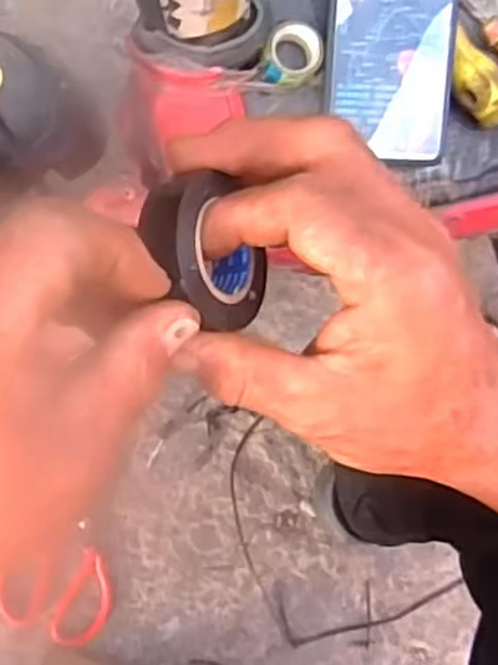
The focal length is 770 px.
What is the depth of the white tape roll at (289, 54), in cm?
48.5
